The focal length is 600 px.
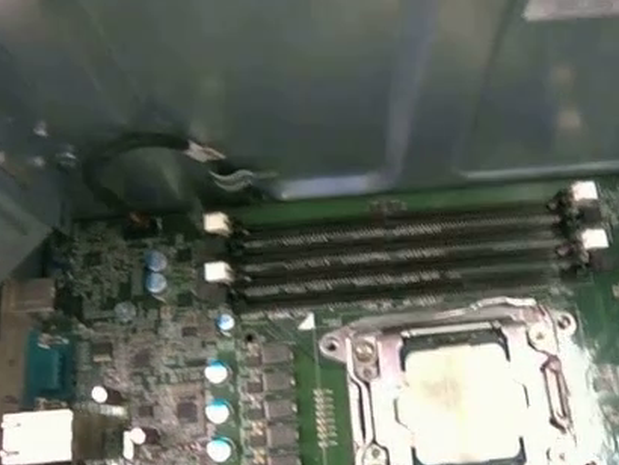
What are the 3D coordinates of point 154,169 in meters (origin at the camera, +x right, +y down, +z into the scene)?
(-0.056, -0.022, 0.227)

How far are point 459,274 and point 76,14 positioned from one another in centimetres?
16.2

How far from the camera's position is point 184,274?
0.251 m

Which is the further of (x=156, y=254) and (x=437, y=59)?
(x=156, y=254)

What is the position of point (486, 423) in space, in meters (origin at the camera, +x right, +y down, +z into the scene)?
(0.066, 0.072, 0.215)

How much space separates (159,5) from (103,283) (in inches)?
5.19

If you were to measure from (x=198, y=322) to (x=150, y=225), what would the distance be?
0.047 m

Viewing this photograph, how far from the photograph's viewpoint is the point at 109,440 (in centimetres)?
22.9

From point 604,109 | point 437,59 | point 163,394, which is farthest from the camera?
point 163,394

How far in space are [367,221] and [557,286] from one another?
8.3 centimetres

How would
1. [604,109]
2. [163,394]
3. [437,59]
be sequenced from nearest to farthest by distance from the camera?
[437,59] < [604,109] < [163,394]

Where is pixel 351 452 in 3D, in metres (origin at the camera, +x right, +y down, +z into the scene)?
(0.016, 0.084, 0.222)

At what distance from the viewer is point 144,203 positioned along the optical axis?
0.249 m

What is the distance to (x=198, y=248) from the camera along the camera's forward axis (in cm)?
25.5

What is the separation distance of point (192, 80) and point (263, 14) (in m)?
0.035

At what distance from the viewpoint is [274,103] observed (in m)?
0.200

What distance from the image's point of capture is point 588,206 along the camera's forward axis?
0.761 feet

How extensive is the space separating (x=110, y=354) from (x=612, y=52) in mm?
208

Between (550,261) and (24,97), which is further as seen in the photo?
(550,261)

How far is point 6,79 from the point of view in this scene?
0.566ft

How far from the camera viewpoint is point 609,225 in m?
0.247

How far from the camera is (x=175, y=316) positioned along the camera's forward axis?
24.6 cm
